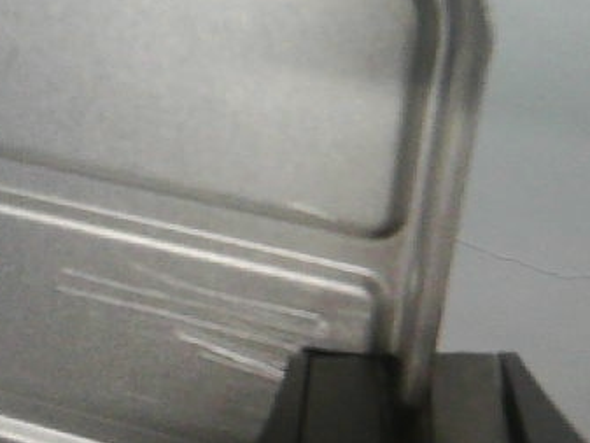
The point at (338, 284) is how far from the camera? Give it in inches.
Approx. 4.6 in
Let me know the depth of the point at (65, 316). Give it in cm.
Approx. 13.2 cm
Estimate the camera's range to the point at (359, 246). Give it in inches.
Approx. 4.5 in
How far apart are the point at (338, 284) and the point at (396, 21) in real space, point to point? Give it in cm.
Approx. 3.5 cm
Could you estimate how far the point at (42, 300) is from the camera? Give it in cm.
Approx. 13.2 cm
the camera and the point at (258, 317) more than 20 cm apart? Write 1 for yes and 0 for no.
0
